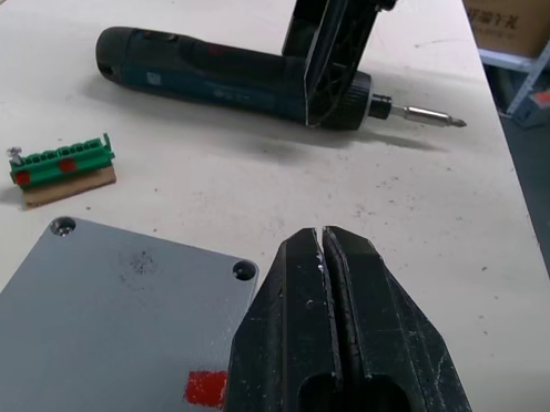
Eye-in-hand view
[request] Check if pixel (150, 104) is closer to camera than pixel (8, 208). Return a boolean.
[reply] False
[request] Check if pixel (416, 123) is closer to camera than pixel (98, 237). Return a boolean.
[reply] False
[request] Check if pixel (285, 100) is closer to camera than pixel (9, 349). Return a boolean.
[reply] False
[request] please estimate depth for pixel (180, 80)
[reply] 0.265 meters.
